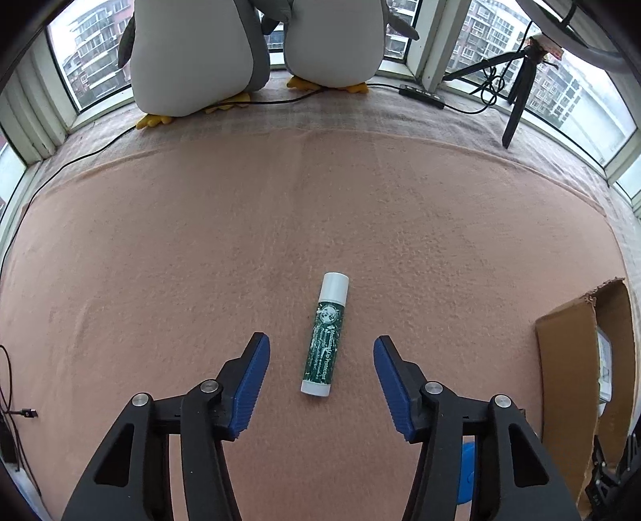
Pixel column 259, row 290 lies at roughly 15.1 cm from the camera.
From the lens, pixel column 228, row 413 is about 6.5 cm away.
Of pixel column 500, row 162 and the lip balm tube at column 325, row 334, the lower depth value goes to the lip balm tube at column 325, row 334.
